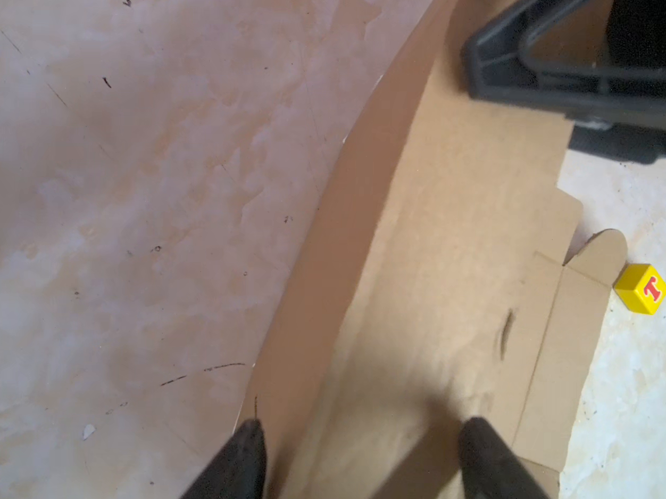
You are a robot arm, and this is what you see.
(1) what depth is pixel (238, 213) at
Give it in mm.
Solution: 233 mm
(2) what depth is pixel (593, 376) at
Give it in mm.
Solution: 288 mm
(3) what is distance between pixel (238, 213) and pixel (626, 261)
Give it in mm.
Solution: 329 mm
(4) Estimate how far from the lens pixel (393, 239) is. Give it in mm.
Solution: 88 mm
